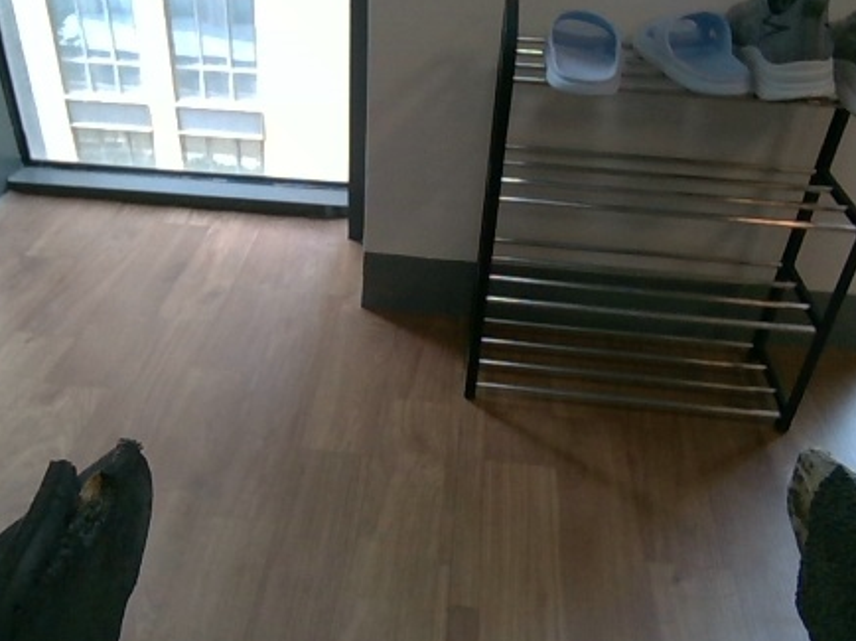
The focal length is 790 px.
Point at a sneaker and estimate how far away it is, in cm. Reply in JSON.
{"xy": [780, 30], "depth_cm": 83.2}
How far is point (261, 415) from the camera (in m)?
1.066
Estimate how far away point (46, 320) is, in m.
1.238
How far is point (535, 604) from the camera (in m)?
0.837
